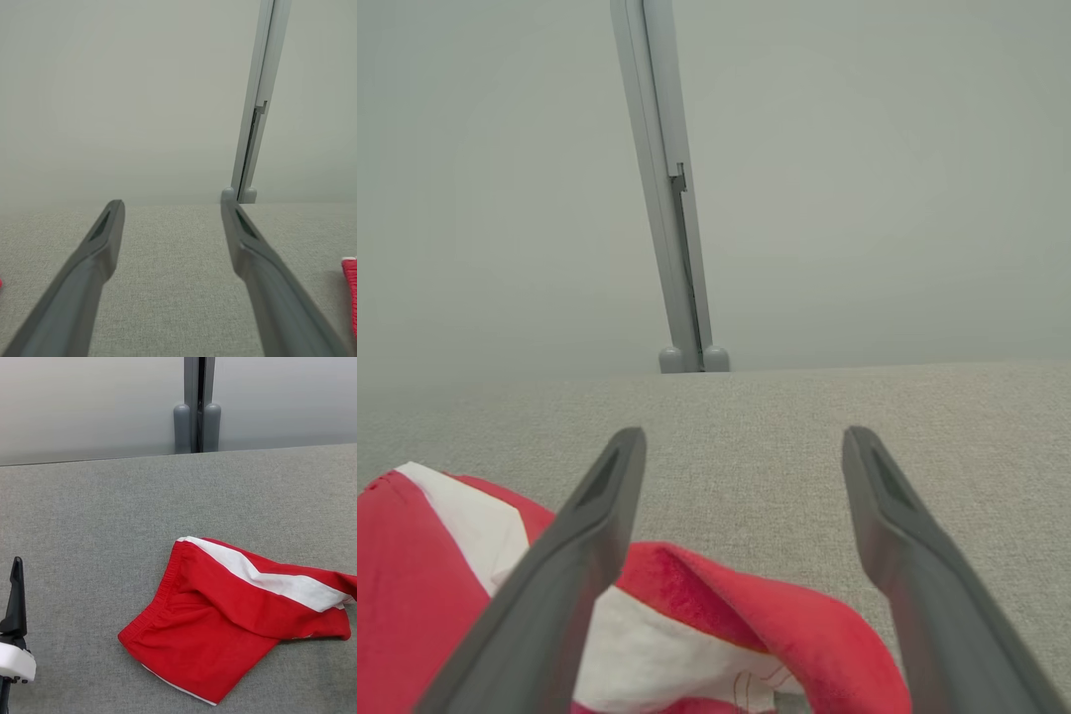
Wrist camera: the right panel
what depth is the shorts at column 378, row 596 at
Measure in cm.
20.1
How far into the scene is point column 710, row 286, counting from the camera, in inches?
28.8
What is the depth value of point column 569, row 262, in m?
0.738
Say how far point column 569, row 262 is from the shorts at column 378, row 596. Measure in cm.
59.2
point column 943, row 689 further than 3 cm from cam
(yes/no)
Yes
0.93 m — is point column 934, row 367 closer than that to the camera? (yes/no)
Yes
